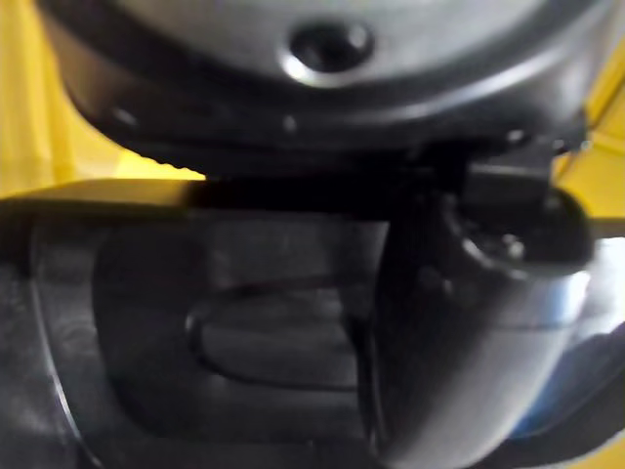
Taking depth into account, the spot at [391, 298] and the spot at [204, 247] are 0.07 meters apart.
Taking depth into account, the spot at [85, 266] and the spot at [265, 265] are 0.07 meters apart.
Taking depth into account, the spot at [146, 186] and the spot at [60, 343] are 0.09 meters apart.
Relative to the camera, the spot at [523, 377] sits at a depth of 0.05 meters.
